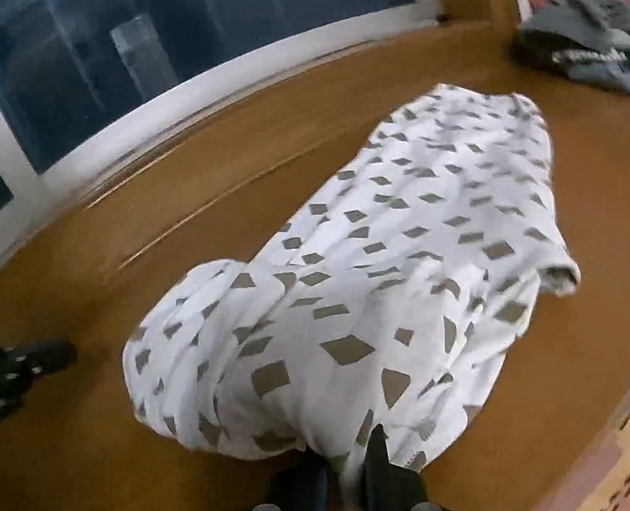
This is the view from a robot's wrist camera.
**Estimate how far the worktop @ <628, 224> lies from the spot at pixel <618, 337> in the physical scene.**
10.9 cm.

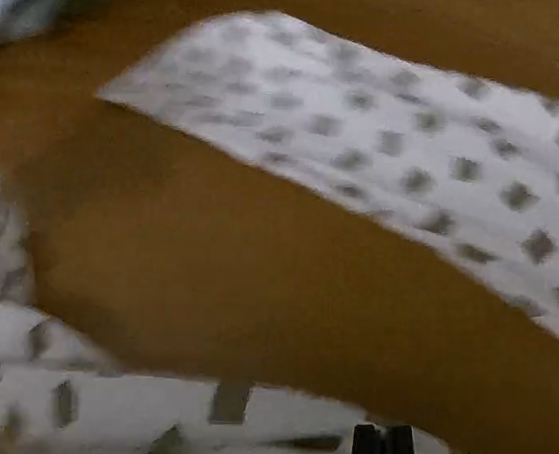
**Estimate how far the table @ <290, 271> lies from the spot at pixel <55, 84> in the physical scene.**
30.0 cm.

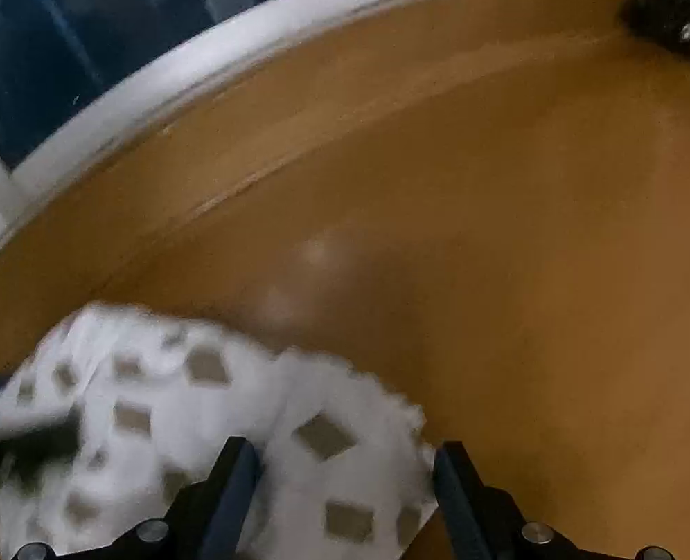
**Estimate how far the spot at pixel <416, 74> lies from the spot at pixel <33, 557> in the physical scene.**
36.8 cm.

